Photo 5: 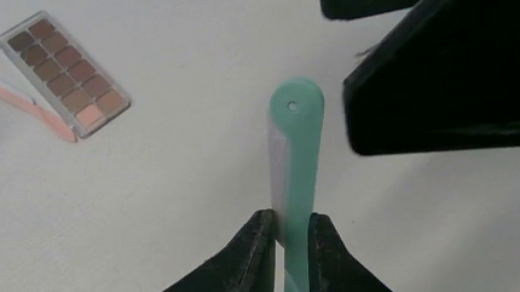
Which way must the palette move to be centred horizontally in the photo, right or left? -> right
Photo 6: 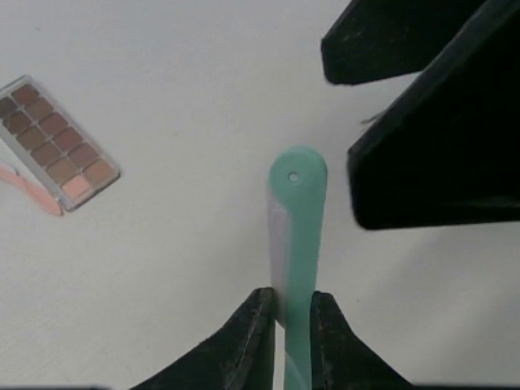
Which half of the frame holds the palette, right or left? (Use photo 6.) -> left
